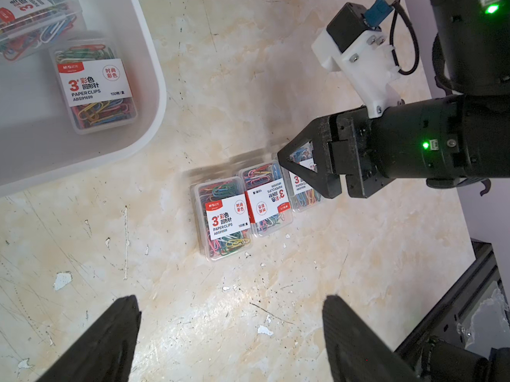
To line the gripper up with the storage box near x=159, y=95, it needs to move 5 cm left.
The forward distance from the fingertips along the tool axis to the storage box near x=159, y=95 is 13 cm.
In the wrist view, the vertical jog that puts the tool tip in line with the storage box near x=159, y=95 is 5 cm up.
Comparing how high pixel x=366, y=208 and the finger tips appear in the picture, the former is higher.
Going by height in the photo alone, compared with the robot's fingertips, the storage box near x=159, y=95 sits higher.
